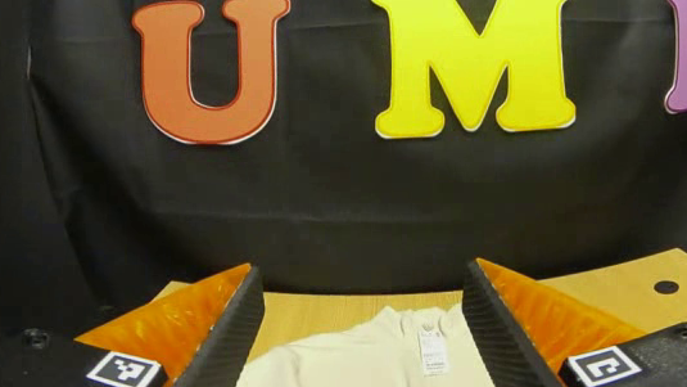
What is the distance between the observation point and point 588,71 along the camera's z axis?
553 millimetres

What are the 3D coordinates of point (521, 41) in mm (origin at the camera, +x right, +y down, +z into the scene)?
(276, -253, 545)

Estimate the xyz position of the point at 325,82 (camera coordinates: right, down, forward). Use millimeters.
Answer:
(-29, -192, 611)

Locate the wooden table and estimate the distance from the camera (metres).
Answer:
(679,295), 0.522 metres

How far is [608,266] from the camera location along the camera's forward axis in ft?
2.237

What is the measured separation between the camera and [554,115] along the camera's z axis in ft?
1.910

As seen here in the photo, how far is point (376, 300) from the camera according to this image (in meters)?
0.711

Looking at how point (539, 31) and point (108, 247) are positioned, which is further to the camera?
point (108, 247)

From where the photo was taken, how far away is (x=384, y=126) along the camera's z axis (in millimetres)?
617

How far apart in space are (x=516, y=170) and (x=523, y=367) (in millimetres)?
588

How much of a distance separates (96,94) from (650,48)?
1.003 meters

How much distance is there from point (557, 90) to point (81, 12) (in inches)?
34.09

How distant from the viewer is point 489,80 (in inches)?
22.53

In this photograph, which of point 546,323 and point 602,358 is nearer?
point 602,358

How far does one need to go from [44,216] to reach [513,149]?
90.9 centimetres

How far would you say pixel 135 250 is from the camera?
776mm

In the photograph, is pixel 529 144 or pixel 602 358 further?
pixel 529 144

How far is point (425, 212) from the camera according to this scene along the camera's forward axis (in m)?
0.670
